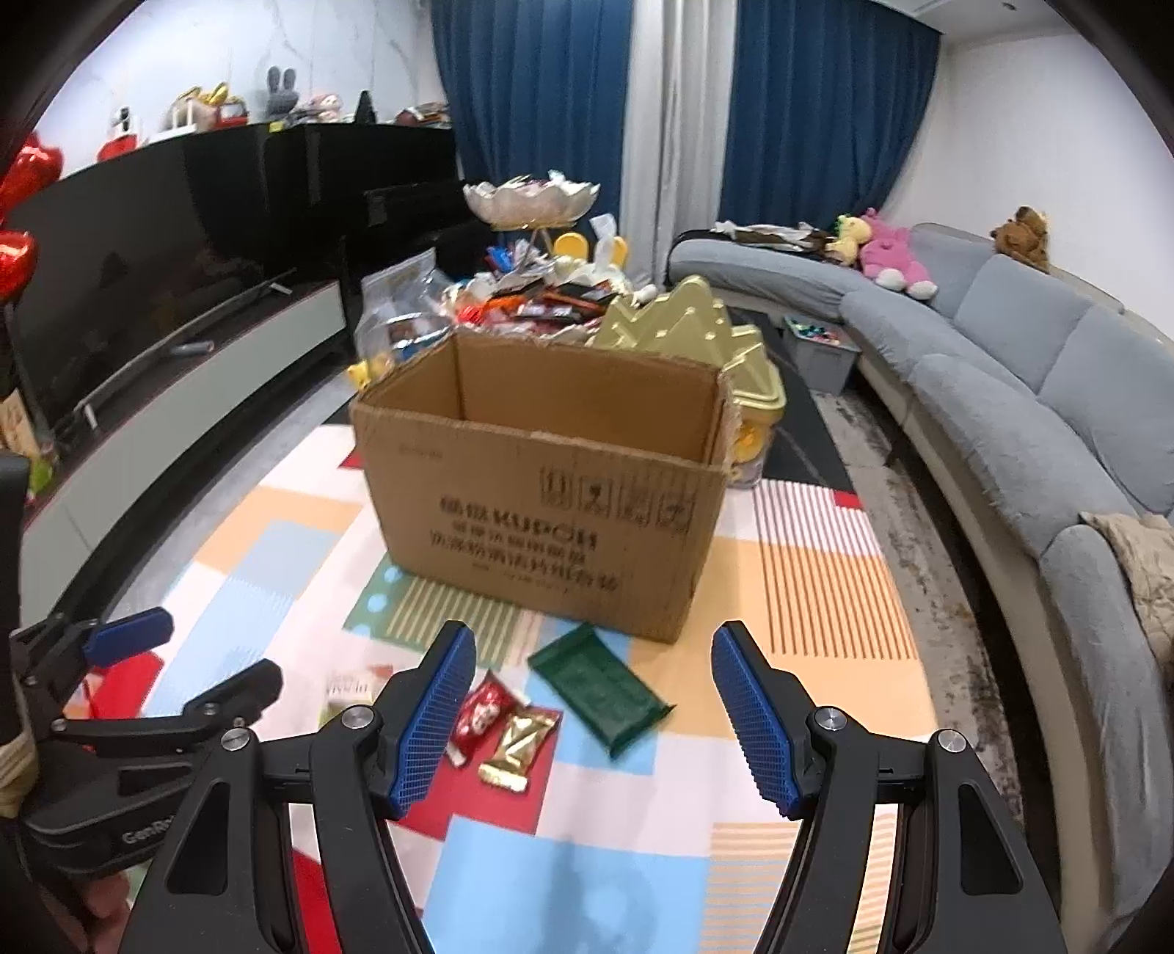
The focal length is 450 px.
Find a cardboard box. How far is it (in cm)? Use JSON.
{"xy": [540, 475], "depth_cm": 24.0}
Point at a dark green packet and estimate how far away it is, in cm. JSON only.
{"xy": [593, 680], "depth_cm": 27.8}
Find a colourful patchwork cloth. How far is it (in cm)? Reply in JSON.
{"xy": [658, 849], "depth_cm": 20.1}
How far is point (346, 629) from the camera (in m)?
0.304
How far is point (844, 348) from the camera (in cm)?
143.0
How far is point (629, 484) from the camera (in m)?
0.228
